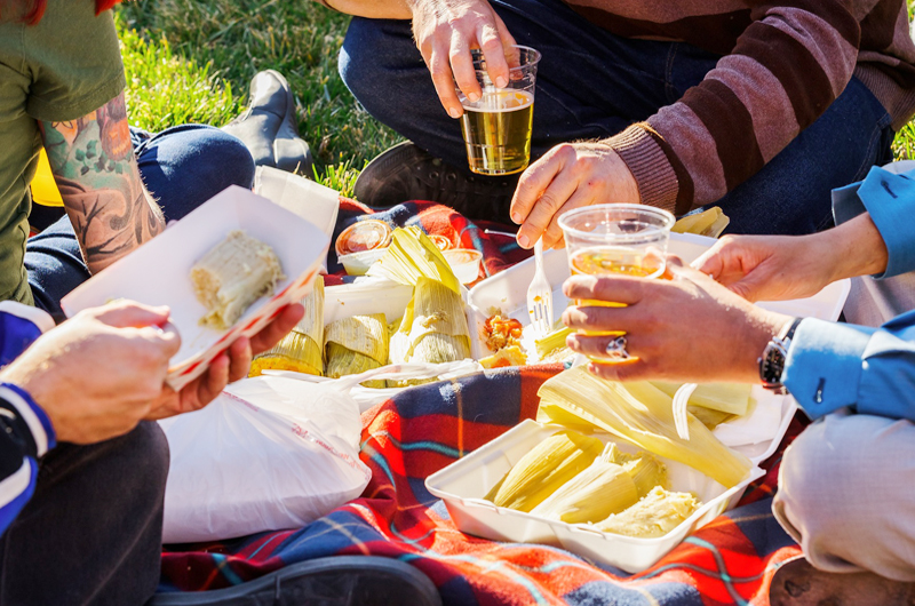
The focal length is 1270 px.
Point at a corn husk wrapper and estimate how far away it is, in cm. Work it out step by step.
Location: (637, 421)
Edges: (546, 382), (749, 469)
Size in the image = sqrt((749 - 546)^2 + (469 - 382)^2) = 221 px
Physical size ≈ 17.7 cm
Depth = focal length * physical size / size in the image = 1270 * 17.7 / 221 = 101.7 cm
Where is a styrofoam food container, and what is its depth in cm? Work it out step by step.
Location: (556, 271)
Edges: (470, 295), (848, 285)
Size in the image = sqrt((848 - 470)^2 + (295 - 285)^2) = 378 px
Physical size ≈ 38.6 cm
Depth = focal length * physical size / size in the image = 1270 * 38.6 / 378 = 129.7 cm
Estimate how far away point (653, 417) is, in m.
1.02
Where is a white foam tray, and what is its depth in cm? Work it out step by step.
Location: (561, 534)
Edges: (426, 486), (732, 507)
Size in the image = sqrt((732 - 426)^2 + (507 - 486)^2) = 307 px
Physical size ≈ 23.0 cm
Depth = focal length * physical size / size in the image = 1270 * 23.0 / 307 = 95.1 cm
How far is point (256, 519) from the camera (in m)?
0.98
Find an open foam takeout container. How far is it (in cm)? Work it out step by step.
Location: (177, 262)
Edges: (68, 315), (319, 230)
Size in the image = sqrt((319 - 68)^2 + (315 - 230)^2) = 265 px
Physical size ≈ 18.3 cm
Depth = focal length * physical size / size in the image = 1270 * 18.3 / 265 = 87.7 cm
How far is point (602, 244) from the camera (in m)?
0.86
